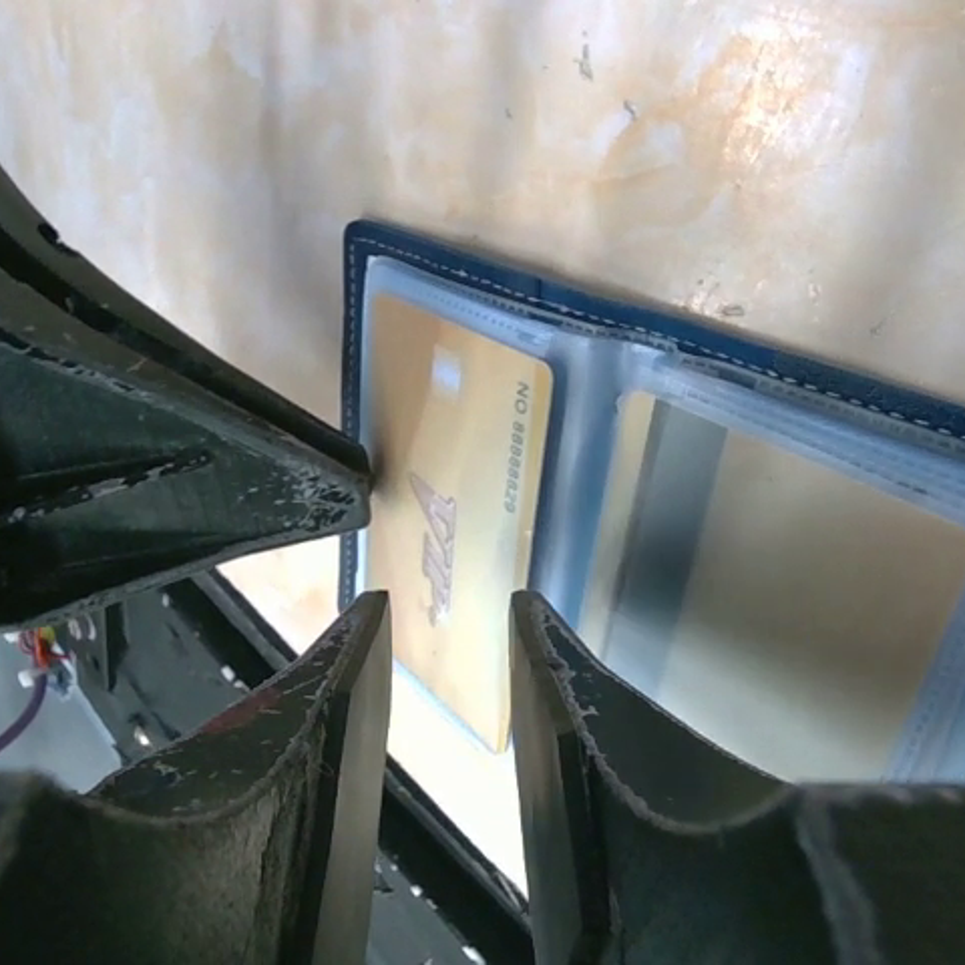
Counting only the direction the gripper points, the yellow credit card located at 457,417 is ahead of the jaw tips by 1.5in.
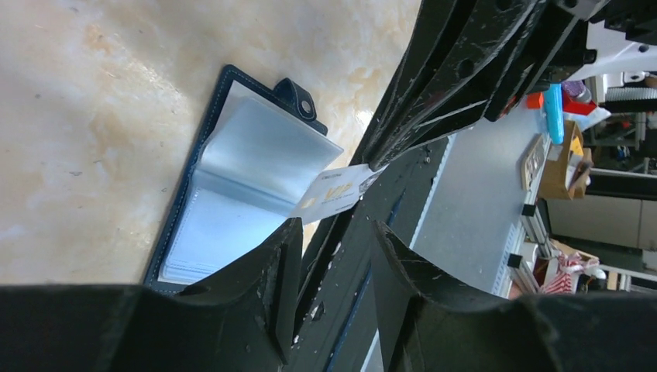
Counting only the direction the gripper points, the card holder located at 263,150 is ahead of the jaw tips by 3.5in.
